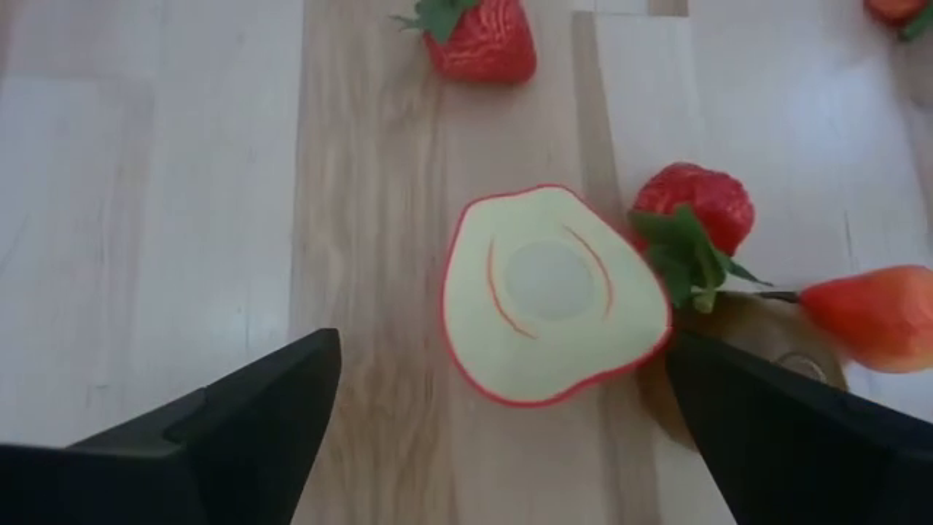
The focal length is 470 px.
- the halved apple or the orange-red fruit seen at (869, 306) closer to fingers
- The nearer one: the halved apple.
